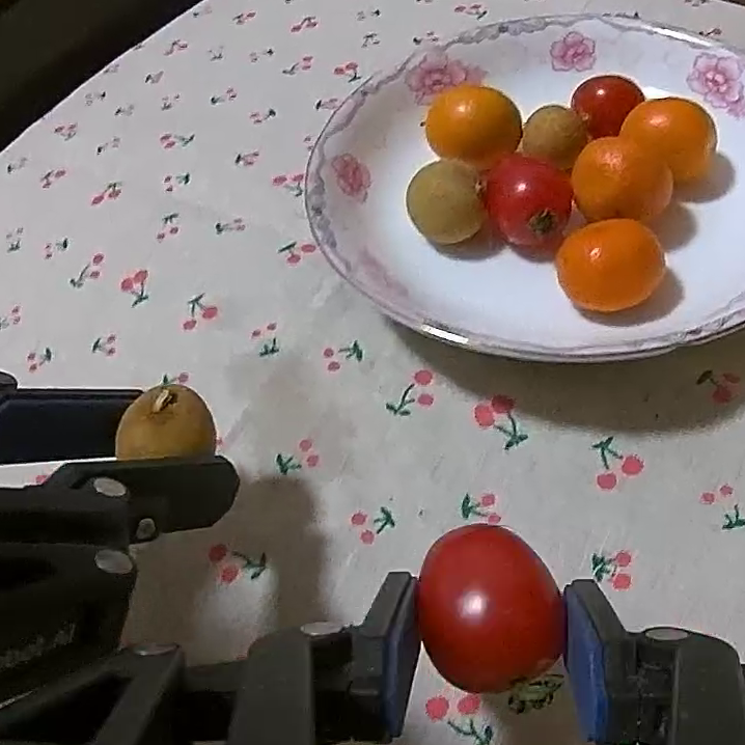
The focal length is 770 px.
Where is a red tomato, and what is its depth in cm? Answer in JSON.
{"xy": [488, 601], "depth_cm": 13.5}
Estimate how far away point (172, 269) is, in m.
0.289
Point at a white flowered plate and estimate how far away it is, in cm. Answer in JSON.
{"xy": [741, 236], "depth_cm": 25.6}
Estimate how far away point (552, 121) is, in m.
0.270
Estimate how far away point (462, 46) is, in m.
0.303
